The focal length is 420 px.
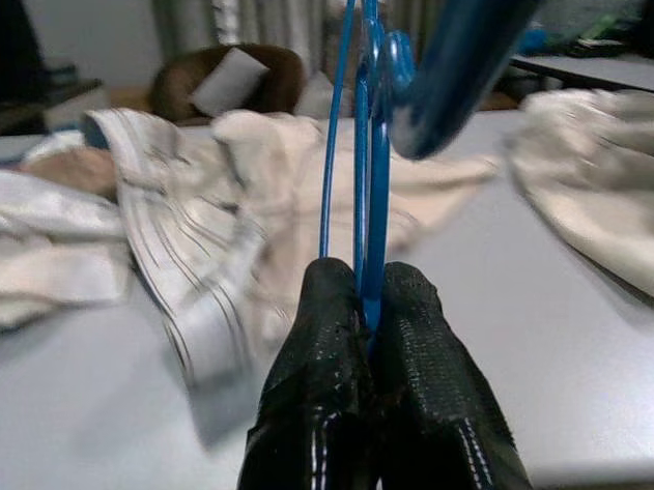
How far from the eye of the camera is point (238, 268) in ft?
0.861

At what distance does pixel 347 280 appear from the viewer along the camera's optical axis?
8.4 cm

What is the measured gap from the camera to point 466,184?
496mm

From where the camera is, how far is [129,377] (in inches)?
10.29

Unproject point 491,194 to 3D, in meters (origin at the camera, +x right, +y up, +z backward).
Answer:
(0.188, 0.057, -0.480)

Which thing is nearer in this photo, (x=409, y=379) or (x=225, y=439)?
(x=409, y=379)

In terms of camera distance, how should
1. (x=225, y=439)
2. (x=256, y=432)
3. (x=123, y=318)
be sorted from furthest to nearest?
(x=123, y=318) > (x=225, y=439) > (x=256, y=432)

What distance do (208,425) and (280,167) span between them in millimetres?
279

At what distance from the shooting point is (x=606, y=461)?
0.208 meters

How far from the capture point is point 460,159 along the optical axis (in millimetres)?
576

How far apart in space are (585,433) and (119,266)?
1.123 ft

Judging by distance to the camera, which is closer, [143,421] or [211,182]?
[143,421]

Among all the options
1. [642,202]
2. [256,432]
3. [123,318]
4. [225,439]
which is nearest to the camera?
[256,432]

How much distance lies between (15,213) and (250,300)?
20.5 centimetres

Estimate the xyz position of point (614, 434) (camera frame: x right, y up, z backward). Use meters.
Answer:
(0.149, -0.098, -0.220)

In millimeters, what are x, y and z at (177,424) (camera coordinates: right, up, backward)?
(-82, -99, -232)

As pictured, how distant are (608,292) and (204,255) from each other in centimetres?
32.4

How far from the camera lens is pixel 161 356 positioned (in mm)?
275

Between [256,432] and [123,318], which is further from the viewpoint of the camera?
[123,318]

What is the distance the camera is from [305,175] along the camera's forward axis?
49.0 centimetres

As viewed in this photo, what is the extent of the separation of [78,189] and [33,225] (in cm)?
5.3

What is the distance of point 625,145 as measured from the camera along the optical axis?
425 millimetres

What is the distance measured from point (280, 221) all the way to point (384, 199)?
0.268 metres
